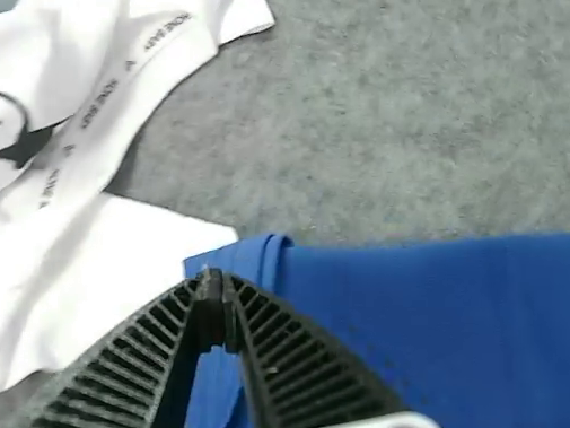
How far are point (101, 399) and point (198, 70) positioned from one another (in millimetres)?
178

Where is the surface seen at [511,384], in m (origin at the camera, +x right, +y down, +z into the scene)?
(0.083, 0.063, 0.198)

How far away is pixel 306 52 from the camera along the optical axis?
0.242m

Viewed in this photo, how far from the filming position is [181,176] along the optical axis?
21.8cm

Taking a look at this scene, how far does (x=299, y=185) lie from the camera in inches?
8.76

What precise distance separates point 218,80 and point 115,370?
0.554ft

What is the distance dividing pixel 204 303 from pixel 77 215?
108 millimetres

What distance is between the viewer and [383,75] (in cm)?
24.3

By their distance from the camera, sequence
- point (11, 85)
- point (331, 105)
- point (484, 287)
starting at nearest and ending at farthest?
point (11, 85) < point (484, 287) < point (331, 105)

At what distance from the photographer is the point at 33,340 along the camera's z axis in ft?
0.596

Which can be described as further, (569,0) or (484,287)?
(569,0)

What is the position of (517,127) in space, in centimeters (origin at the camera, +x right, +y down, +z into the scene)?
(10.5, -4.0, 24.2)

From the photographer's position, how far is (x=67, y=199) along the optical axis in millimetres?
197

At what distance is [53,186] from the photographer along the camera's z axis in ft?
0.656

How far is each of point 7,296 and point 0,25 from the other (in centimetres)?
10.0

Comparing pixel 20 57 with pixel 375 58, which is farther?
pixel 375 58

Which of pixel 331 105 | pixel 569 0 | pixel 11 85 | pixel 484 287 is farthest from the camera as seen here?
pixel 569 0

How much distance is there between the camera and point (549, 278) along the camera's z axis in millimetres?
209

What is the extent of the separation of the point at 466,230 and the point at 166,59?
153 mm

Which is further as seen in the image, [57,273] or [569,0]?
[569,0]

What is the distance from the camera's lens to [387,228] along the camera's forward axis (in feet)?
0.725

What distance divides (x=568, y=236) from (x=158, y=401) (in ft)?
0.630

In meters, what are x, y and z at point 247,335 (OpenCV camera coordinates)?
(-0.007, 0.024, 0.102)
